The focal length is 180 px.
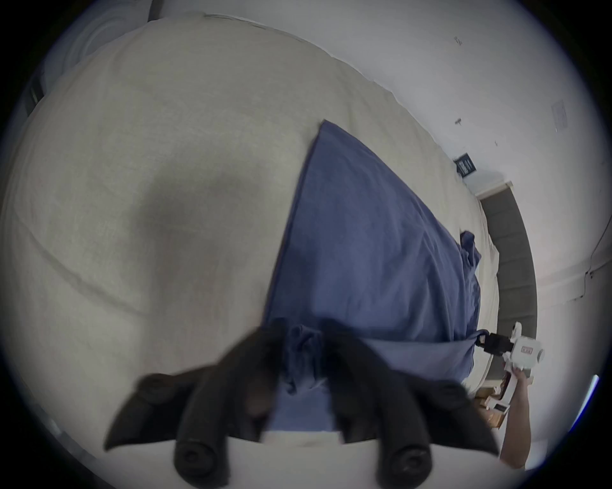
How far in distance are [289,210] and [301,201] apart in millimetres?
15

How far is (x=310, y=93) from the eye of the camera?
224mm

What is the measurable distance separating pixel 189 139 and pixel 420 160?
482mm

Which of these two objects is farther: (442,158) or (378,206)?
(442,158)

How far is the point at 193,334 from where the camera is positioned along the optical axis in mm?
99

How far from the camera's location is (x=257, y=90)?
6.91 inches

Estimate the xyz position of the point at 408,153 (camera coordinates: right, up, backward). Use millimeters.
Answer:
(233, 210, -335)

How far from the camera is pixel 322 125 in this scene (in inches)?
7.85

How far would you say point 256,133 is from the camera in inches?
6.26

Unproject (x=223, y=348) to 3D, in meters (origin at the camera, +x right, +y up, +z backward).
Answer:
(-0.059, -0.074, -0.106)

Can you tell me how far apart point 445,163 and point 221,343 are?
2.900ft

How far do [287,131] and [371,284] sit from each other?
0.188 m

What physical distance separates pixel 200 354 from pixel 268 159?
0.573 ft

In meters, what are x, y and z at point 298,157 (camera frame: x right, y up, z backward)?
(-0.008, 0.093, -0.176)

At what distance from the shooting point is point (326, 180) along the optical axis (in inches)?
6.91

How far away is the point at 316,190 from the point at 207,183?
99mm

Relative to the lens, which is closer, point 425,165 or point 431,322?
point 431,322

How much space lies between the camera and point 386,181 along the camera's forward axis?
222mm

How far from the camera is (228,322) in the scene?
0.113 m

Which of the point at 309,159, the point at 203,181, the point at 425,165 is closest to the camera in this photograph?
the point at 203,181

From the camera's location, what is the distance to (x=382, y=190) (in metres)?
0.212

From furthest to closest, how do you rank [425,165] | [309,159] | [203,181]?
[425,165], [309,159], [203,181]

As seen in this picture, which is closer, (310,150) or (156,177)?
(156,177)
